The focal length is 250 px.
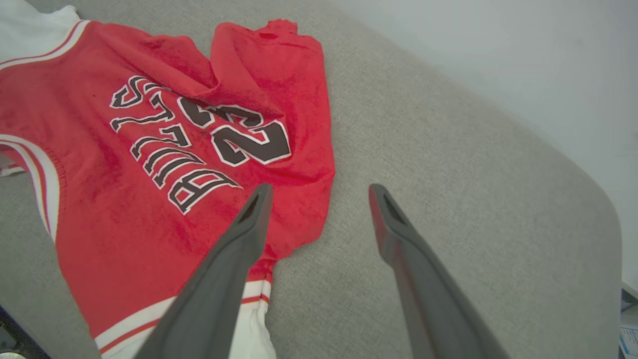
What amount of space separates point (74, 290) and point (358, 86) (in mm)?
332

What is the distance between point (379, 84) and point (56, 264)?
371 mm

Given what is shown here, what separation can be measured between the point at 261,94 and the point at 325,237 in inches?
5.71

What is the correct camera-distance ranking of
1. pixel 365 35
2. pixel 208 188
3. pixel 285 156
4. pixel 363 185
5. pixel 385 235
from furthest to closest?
pixel 365 35 > pixel 363 185 > pixel 285 156 > pixel 208 188 > pixel 385 235

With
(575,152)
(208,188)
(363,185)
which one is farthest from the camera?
(575,152)

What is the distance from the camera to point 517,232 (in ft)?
0.863

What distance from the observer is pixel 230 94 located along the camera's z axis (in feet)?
0.721

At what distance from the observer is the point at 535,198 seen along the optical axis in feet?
0.947

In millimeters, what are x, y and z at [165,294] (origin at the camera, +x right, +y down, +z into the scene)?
(-116, 90, 182)

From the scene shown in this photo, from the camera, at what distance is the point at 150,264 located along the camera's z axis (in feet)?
0.617

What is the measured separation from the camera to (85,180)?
0.198m

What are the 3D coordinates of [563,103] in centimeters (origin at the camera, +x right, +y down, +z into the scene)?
(44.2, -13.1, 41.2)

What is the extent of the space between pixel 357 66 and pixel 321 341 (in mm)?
308

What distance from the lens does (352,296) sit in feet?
0.685

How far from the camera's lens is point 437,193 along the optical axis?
260 mm

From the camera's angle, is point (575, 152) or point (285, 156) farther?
point (575, 152)

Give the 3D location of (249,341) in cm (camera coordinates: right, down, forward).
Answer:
(-5.0, 12.3, 17.8)

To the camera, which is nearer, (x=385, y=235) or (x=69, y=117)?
(x=385, y=235)

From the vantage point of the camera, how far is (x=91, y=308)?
17.2 cm

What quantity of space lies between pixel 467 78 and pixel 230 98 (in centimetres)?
47.7

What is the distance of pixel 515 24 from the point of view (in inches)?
14.72

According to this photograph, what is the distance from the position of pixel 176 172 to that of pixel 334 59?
23.1cm

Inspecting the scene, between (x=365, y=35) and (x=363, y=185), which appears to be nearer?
(x=363, y=185)
